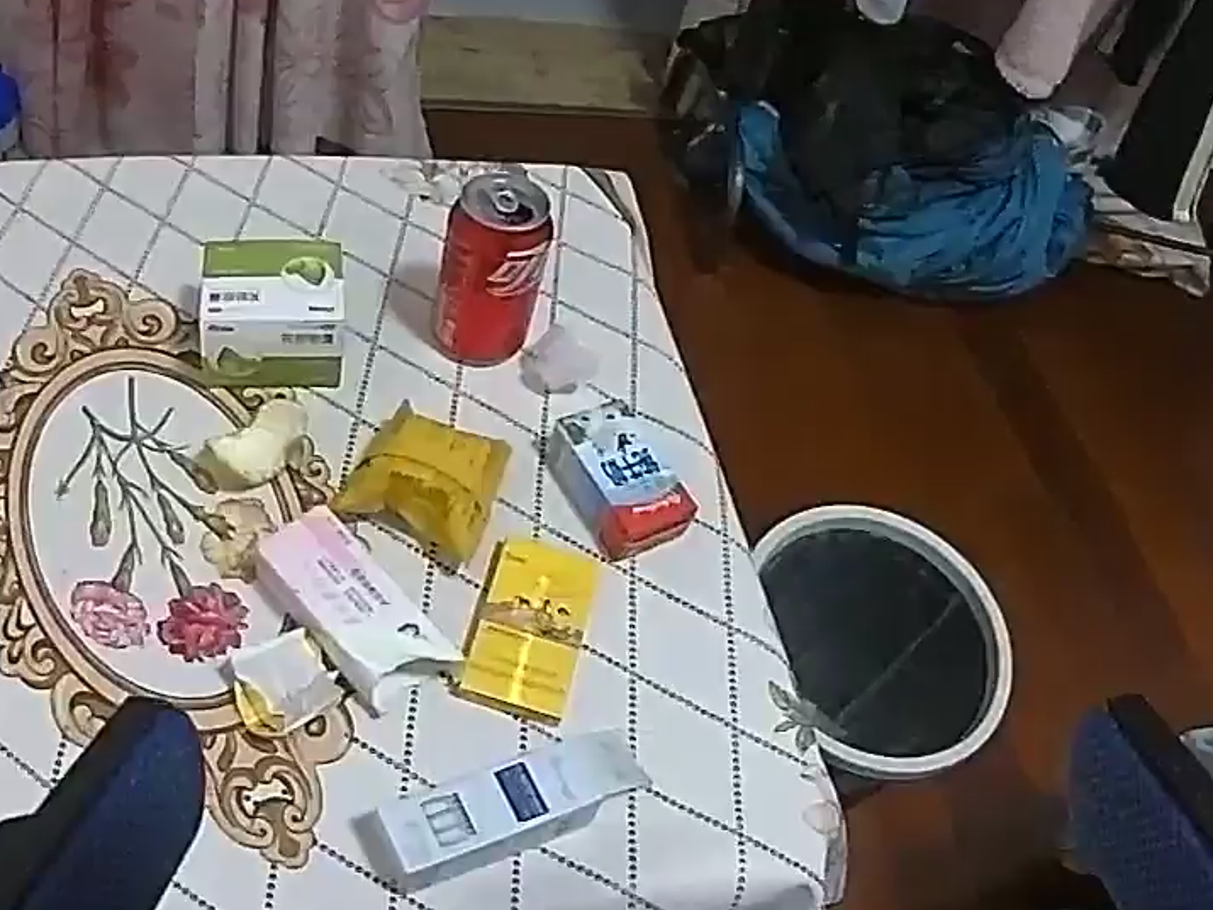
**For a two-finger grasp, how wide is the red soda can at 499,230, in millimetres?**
~60 millimetres.

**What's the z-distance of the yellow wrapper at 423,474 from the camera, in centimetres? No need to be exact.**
~54 centimetres.

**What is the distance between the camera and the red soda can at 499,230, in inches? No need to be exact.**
~22 inches.

